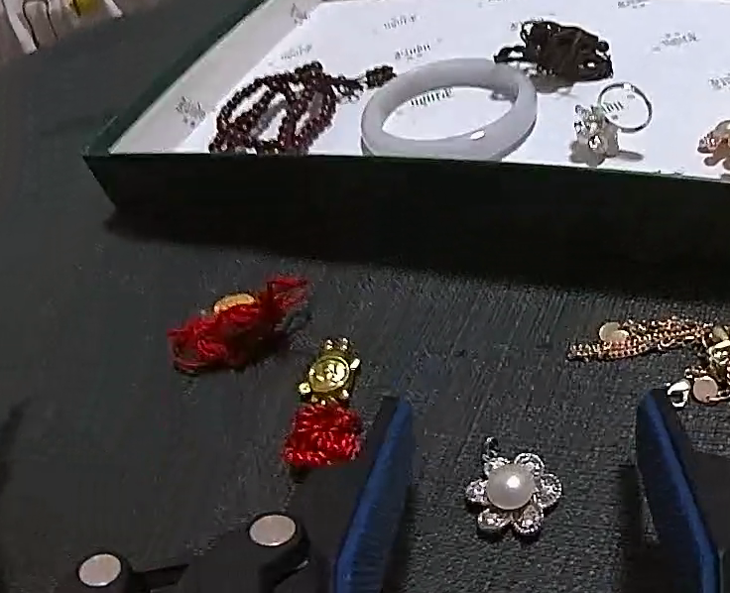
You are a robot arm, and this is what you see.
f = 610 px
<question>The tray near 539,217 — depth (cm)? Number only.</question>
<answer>15.6</answer>
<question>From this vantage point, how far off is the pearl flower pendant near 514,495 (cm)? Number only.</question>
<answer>12.4</answer>
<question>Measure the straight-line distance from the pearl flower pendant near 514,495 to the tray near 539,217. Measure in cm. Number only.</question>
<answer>7.4</answer>
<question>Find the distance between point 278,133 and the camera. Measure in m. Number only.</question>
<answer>0.242</answer>
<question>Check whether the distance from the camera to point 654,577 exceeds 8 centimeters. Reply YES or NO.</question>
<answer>YES</answer>
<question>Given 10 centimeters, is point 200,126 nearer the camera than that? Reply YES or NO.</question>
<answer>NO</answer>
